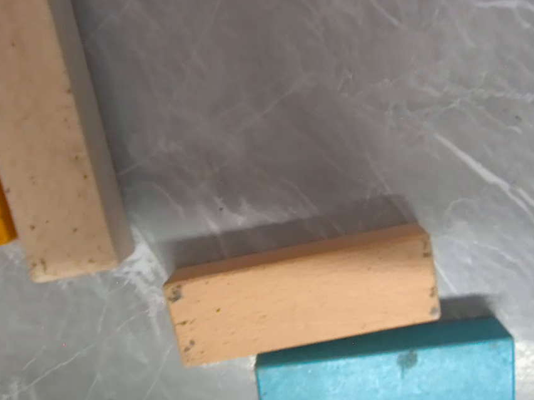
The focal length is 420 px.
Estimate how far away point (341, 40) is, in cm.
13.8
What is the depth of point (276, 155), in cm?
14.5
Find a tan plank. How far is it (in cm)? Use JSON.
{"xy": [344, 287], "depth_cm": 14.0}
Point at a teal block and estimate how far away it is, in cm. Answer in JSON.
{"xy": [432, 373], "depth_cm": 14.6}
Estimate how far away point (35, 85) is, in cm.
12.4
